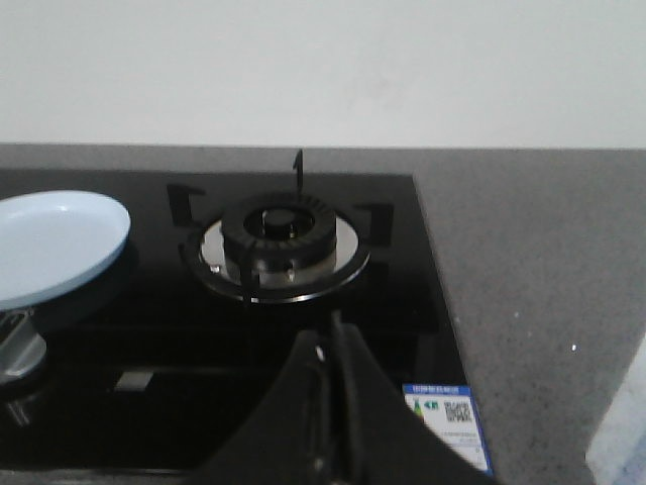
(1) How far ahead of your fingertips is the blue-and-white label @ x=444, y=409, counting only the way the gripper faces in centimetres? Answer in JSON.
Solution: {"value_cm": 16.9}
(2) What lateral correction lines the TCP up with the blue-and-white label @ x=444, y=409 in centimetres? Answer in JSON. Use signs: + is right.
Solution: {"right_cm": 7.8}
